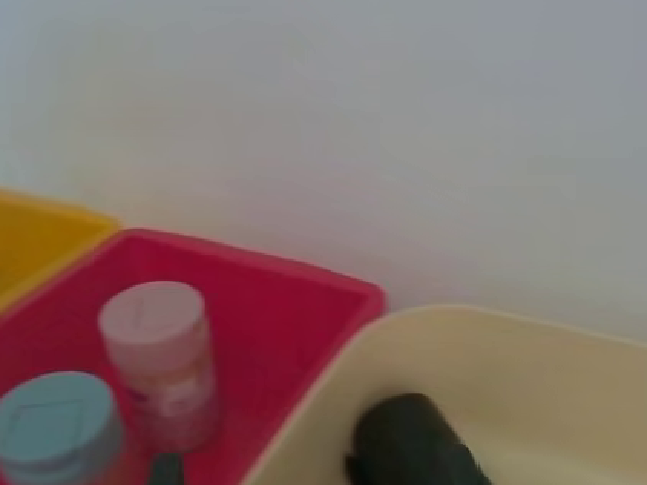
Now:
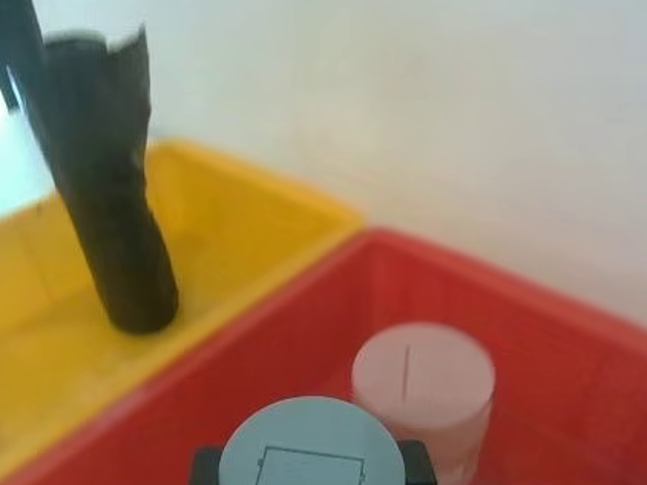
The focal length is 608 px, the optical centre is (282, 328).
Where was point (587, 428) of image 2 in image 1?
[303, 350]
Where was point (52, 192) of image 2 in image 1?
out of view
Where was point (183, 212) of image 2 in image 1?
out of view
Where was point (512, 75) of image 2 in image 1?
[219, 103]
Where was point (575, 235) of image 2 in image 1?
[290, 219]
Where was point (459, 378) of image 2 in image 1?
[177, 308]
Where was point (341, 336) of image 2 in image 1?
hidden
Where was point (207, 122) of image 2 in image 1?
out of view
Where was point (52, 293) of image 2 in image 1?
out of view
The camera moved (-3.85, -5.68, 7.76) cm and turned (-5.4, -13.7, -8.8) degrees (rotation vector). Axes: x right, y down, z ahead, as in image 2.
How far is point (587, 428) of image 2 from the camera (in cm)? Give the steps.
Match in image 1: (303, 350)
Lens distortion: small
Without the rotation = (303, 350) rotated by (5.4, 13.7, 8.8) degrees = (453, 307)
Disparity in x = 453 - 587 = -134 px
Pixels from centre = 453 - 282 = 171 px
Depth = (focal length * move right - pixels from centre * move ahead) / disparity = (608 * (-3.85) - 171 * 7.76) / (-134) = (-2340.8 - 1326.96) / (-134) = -3667.76 / (-134) = 27.4 cm
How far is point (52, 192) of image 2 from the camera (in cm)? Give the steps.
Match in image 1: out of view, so can't triangulate
Depth ≈ 36.8 cm
